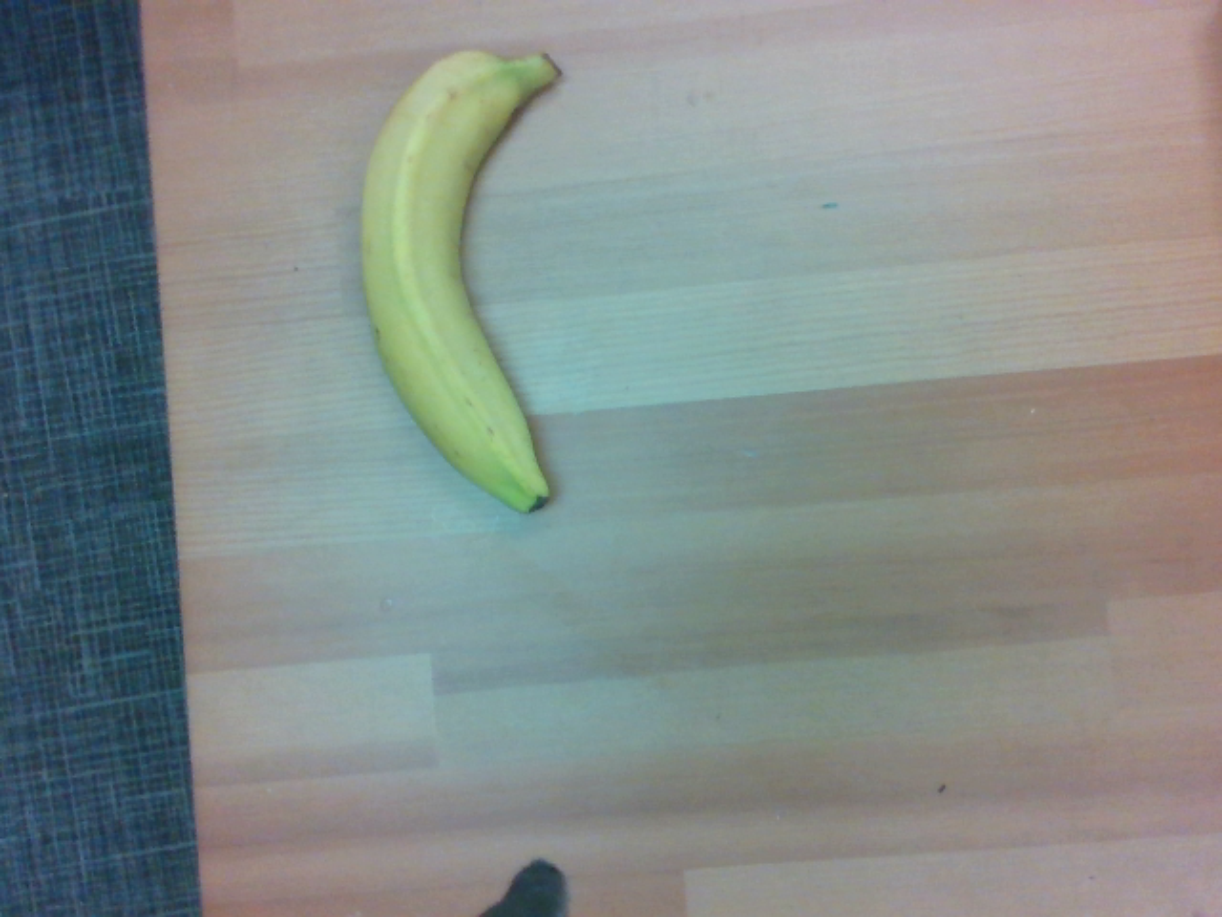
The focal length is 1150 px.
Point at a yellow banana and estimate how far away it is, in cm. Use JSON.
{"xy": [436, 285], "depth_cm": 42.1}
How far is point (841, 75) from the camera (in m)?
0.44
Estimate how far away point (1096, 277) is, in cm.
43.3
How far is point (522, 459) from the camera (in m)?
0.42
